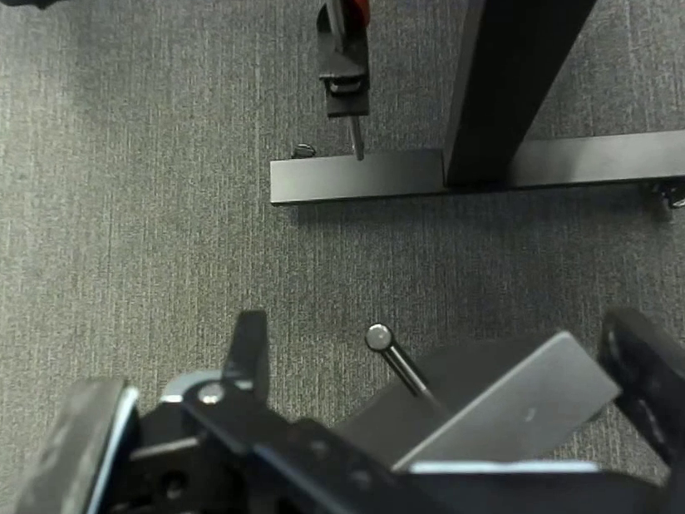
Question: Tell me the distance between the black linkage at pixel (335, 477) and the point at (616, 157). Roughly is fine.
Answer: 93 centimeters

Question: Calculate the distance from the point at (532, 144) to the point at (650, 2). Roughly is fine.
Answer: 33 centimeters

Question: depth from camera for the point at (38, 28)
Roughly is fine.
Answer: 114 centimeters

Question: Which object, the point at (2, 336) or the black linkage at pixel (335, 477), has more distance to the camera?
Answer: The point at (2, 336)

